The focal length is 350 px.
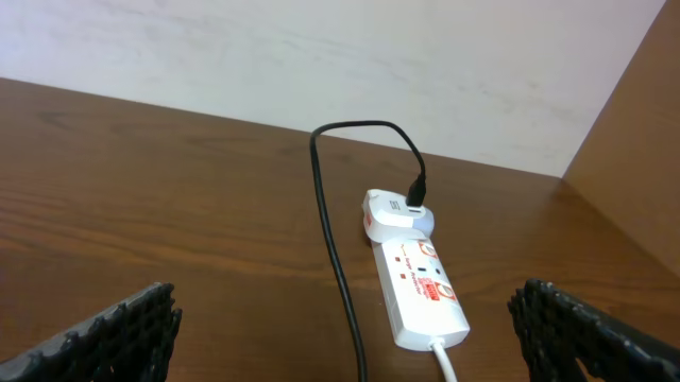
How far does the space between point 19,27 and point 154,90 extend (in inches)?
7.60

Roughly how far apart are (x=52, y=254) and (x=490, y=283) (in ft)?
1.38

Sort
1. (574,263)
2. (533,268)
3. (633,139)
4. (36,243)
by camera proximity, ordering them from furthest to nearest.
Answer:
(633,139) → (574,263) → (533,268) → (36,243)

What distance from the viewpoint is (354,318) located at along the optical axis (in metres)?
0.29

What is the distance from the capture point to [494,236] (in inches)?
17.86

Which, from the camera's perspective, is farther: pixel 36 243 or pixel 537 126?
pixel 537 126

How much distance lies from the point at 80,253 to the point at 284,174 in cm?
24.9

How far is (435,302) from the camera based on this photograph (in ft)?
0.99

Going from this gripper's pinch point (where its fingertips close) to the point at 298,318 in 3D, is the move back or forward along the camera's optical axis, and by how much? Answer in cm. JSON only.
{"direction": "forward", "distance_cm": 19.0}

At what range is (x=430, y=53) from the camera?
56.2 cm

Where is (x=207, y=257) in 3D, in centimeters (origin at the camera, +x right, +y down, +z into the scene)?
(-12.1, 6.4, 32.2)

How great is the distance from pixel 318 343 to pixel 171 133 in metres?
0.40

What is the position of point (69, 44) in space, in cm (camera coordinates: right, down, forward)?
(-40.8, -22.2, 52.1)

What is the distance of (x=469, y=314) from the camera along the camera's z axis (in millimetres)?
328

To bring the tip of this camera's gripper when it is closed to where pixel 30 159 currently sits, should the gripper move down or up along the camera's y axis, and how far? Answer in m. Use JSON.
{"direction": "up", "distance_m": 0.069}

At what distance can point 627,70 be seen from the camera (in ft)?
1.92

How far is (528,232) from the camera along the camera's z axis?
1.571 ft

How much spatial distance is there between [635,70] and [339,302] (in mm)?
640

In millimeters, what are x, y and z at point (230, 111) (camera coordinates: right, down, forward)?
(-184, -134, 594)

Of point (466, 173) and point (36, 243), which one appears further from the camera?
point (466, 173)

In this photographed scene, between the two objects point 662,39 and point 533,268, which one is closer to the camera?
point 533,268

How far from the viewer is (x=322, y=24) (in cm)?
53.1

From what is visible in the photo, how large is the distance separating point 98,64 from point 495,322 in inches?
25.79

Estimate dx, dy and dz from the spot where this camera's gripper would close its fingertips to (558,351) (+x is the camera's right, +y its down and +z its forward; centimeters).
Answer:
(5.0, 0.2, -1.8)

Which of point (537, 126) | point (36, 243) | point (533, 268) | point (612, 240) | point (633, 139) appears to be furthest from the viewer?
point (537, 126)

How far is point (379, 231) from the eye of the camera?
0.36 meters

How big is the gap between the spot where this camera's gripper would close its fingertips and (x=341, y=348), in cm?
19.7
